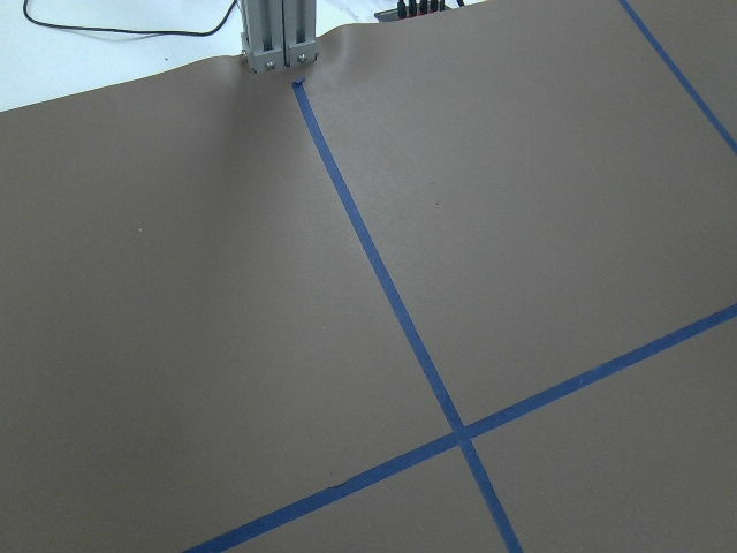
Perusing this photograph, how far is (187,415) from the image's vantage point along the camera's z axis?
38.2 cm

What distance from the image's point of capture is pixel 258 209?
0.45m

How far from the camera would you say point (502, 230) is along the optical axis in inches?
18.54

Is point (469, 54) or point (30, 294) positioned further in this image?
point (469, 54)

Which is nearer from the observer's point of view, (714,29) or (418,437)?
(418,437)

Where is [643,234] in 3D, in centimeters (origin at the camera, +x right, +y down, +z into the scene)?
(25.0, -4.0, 48.6)

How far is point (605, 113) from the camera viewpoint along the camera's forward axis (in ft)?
1.77

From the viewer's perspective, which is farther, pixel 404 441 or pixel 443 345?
pixel 443 345

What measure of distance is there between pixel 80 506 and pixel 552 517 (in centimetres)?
32.3

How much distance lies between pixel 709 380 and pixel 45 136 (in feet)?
1.95

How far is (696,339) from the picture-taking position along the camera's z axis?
0.45 m

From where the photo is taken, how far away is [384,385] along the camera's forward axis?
405 millimetres

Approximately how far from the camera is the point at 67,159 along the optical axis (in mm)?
452

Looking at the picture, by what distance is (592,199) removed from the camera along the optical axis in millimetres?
494

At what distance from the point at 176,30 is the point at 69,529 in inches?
21.60

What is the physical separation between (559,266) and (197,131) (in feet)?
1.12

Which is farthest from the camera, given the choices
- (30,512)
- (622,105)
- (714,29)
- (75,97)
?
(714,29)

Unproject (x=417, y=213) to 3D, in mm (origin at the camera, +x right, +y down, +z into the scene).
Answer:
(43, -57, 468)

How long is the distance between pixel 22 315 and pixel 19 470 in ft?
0.37

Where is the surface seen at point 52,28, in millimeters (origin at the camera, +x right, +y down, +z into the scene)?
(-372, -295, 625)

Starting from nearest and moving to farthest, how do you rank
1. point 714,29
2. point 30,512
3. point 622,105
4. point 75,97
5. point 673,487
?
point 30,512
point 673,487
point 75,97
point 622,105
point 714,29

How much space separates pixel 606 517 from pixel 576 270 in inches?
7.74

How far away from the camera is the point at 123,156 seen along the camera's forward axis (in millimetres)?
460
